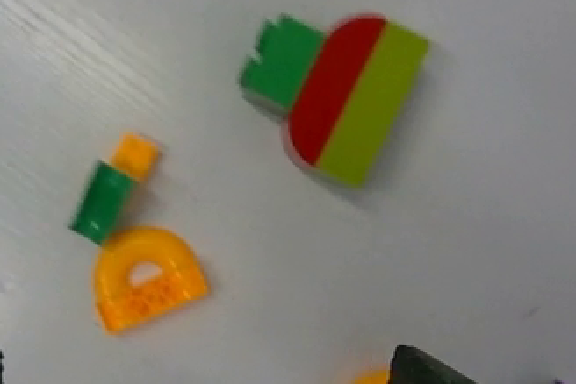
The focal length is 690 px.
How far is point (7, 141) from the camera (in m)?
0.30
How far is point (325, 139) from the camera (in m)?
0.27
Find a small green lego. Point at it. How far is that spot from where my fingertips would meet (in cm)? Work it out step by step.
Where the fingertips would meet: at (192, 360), depth ~ 14.9 cm
Small green lego: at (108, 192), depth ~ 27.8 cm
Ahead = object depth - fingertip depth = 27.8 - 14.9 = 12.9 cm
Right of the fingertips ~ -3.9 cm
Down from the fingertips ~ -5.2 cm
Distance = sqrt(ahead**2 + right**2 + down**2) = sqrt(12.9**2 + (-3.9)**2 + (-5.2)**2) = 14.4 cm
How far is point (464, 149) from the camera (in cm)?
30.0
